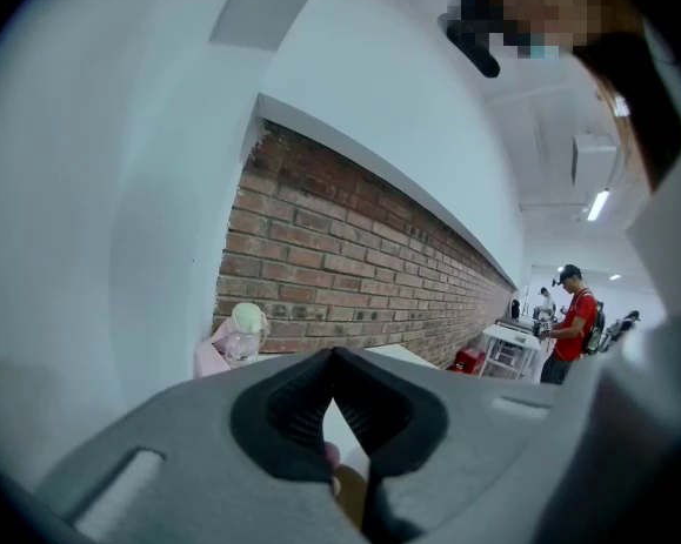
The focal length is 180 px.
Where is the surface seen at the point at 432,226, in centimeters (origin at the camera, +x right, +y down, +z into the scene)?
(49.6, -24.4, 88.4)

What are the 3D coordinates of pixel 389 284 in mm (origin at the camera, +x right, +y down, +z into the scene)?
(215, 57, 759)

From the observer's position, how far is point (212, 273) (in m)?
0.383

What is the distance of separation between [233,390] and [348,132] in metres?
0.523

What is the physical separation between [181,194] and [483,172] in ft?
5.186

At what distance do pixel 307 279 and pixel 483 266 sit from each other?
72.10 inches

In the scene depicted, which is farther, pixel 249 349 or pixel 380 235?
pixel 380 235

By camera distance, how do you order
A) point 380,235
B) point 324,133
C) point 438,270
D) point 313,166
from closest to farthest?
1. point 324,133
2. point 313,166
3. point 380,235
4. point 438,270

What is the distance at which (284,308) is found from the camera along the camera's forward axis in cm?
52.0

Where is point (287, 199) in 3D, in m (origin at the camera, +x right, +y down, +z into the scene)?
(-0.153, -0.212, 0.477)

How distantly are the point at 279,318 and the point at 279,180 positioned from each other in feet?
1.356

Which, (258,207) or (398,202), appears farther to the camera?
(398,202)

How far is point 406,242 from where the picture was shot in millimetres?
781

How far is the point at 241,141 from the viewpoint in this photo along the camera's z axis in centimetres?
32.5

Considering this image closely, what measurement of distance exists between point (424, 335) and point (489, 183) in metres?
1.240

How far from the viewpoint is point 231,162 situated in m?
0.310

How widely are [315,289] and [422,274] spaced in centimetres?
60.5

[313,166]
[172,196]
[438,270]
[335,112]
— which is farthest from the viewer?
[438,270]

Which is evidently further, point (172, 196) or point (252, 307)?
point (252, 307)

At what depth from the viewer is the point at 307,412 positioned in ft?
0.266

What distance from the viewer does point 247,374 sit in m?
0.072

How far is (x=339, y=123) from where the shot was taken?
0.361m

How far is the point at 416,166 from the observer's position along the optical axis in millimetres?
536
